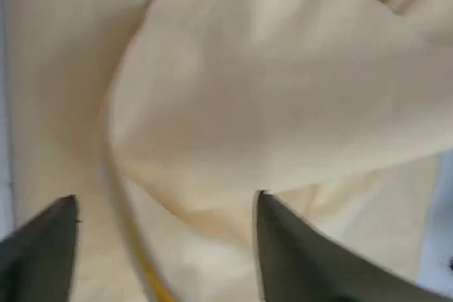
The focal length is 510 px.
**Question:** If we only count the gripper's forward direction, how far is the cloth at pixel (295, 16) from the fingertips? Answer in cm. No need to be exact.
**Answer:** 10 centimeters from the fingertips.

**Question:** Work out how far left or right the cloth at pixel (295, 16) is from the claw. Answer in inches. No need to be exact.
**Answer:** Maybe 2 inches right.

